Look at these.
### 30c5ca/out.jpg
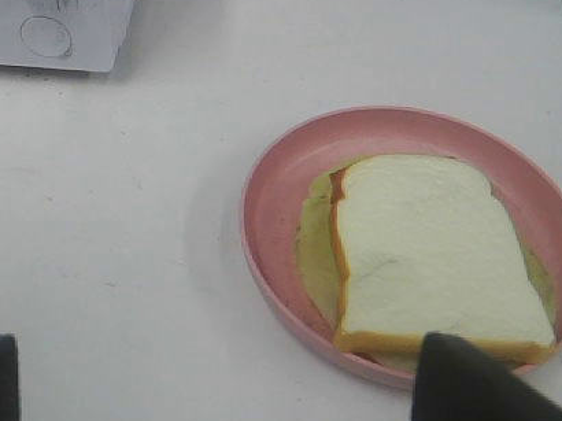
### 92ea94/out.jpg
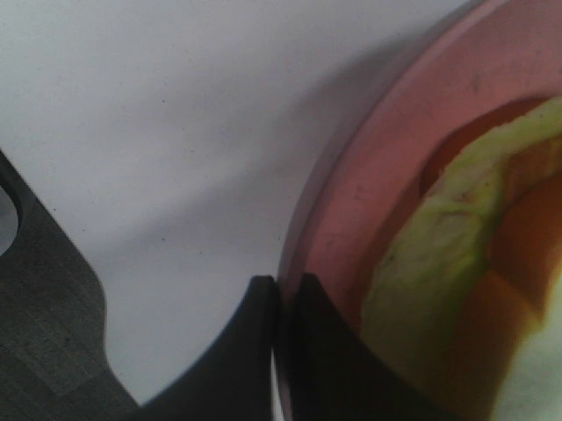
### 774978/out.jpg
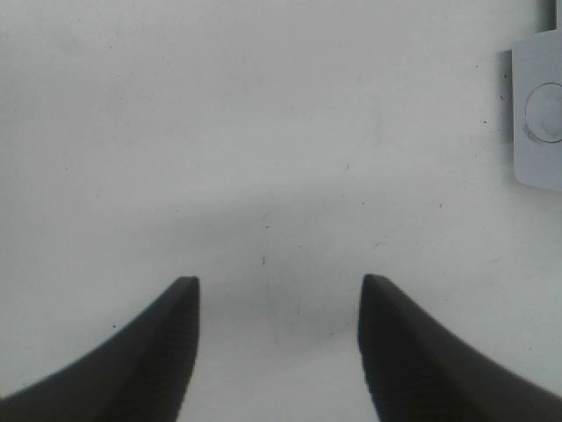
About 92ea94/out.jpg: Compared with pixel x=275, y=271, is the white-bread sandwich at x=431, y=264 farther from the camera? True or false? false
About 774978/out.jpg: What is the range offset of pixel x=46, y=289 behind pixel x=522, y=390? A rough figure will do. 0.18 m
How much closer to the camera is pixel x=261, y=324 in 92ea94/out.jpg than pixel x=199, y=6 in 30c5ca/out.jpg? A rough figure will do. 0.51 m
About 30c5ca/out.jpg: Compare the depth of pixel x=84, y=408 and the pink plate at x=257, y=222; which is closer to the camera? pixel x=84, y=408
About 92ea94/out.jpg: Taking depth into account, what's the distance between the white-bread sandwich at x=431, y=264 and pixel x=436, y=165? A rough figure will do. 0.03 m
